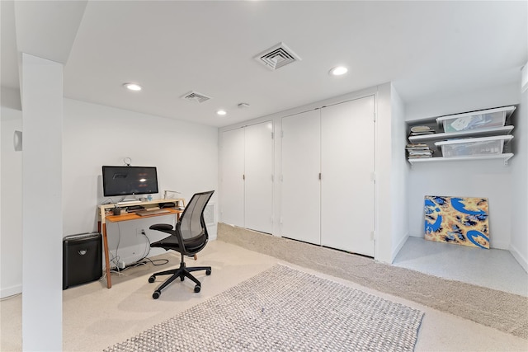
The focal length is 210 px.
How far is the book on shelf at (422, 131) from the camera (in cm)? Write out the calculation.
Endpoints: (409, 133), (435, 130)
True span ≈ 34.5 cm
Span in pixels = √((435 - 409)² + (133 - 130)²) = 26 px
Depth = focal length · true span / span in pixels = 210 · 34.5 / 26 = 278.7 cm
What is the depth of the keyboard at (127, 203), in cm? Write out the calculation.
Endpoints: (114, 203), (140, 202)
True span ≈ 37.4 cm
Span in pixels = √((140 - 114)² + (203 - 202)²) = 26 px
Depth = focal length · true span / span in pixels = 210 · 37.4 / 26 = 302.1 cm
